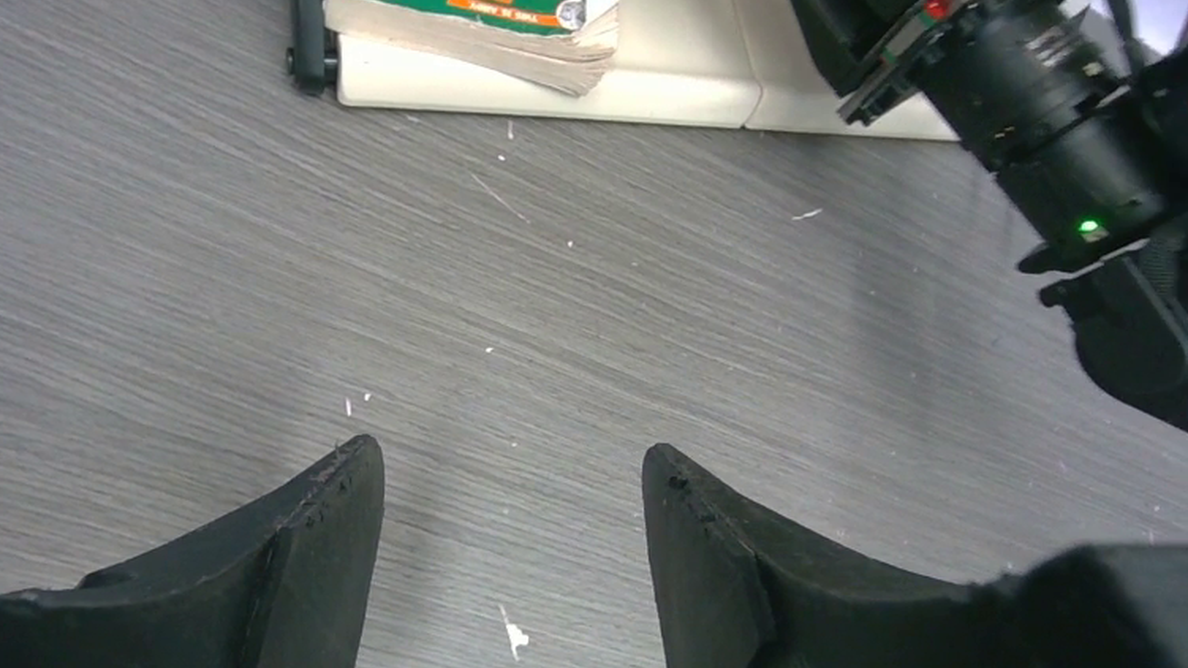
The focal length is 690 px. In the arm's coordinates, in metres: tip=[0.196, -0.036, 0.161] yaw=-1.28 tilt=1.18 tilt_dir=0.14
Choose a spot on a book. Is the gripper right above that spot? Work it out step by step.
Book: pixel (533, 34)
Spot straight below the gripper: (395, 513)
Offset right in the picture ≈ 0.040 m
Offset up in the picture ≈ 0.204 m
Picture right, in the arm's axes = (cos(yaw), sin(yaw)) = (cos(-1.28), sin(-1.28)) = (0.287, -0.958)
Picture up, in the arm's axes = (-sin(yaw), cos(yaw)) = (0.958, 0.287)
Move = offset right * picture right + offset up * picture up = 0.040 * (0.287, -0.958) + 0.204 * (0.958, 0.287) = (0.207, 0.020) m
Target = tip + move = (0.196, -0.036) + (0.207, 0.020) = (0.403, -0.016) m
Distance to move = sqrt(0.207^2 + 0.020^2) = 0.208 m
Lined up (within 0.02 m)? 0.208 >= 0.02, so no
